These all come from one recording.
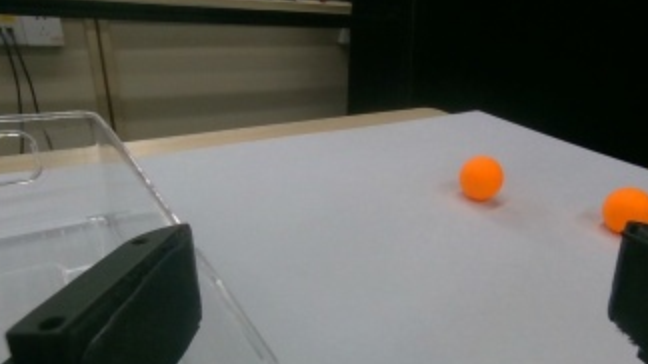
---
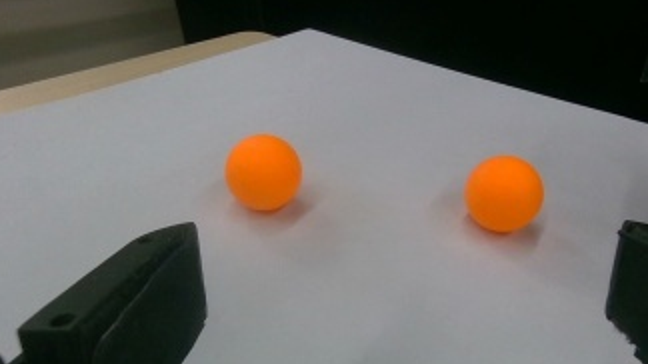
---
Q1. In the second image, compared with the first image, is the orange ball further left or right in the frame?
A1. Left

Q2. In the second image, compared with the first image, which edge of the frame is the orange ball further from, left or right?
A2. Right

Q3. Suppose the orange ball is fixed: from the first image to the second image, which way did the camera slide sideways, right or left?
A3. Right

